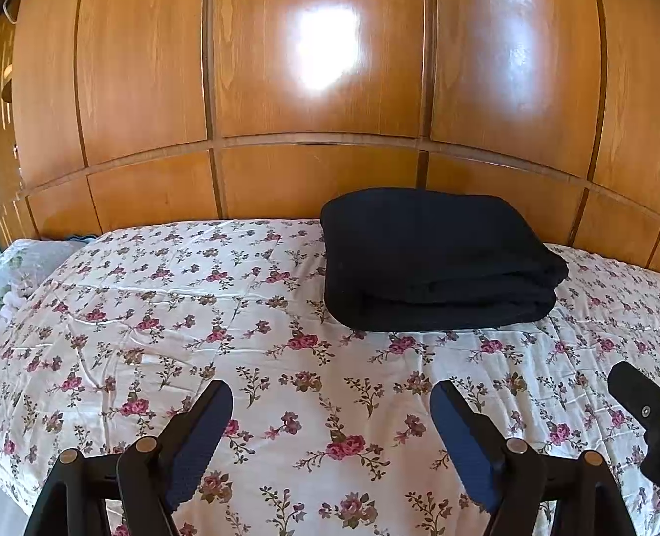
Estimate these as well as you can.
From where the picture was taken, the surface at (x=411, y=284) is about 28.4 cm away.
Of the two, the surface at (x=326, y=123) and the surface at (x=458, y=456), the one nearest the camera is the surface at (x=458, y=456).
The distance from the camera to the surface at (x=395, y=462) is 17.7 cm.
The estimated depth of the surface at (x=171, y=79) from the camera is 43.7 cm.
